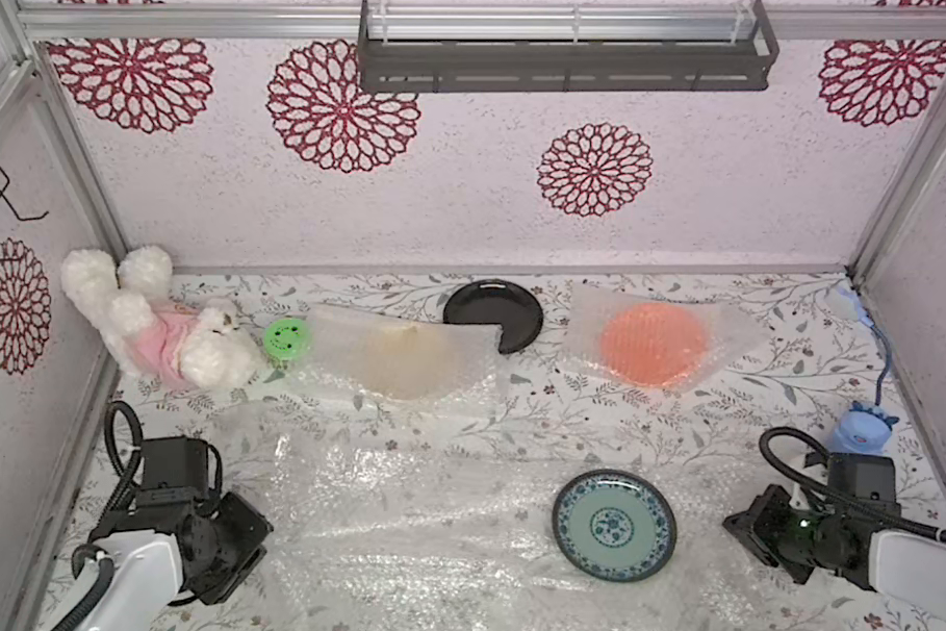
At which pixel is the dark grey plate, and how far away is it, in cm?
(490, 300), 118.0 cm
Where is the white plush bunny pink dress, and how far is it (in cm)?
(147, 330), 99.6 cm
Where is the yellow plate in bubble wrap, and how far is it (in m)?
(381, 356), 1.097 m
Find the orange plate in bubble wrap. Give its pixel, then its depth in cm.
(664, 337), 110.8 cm
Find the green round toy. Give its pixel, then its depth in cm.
(288, 338), 109.1 cm
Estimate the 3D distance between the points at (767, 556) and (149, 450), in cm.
65.6
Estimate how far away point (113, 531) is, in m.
0.626
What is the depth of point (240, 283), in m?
1.218
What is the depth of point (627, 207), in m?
1.200
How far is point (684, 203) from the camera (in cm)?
118.5
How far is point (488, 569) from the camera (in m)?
0.897
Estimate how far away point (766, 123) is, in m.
1.082
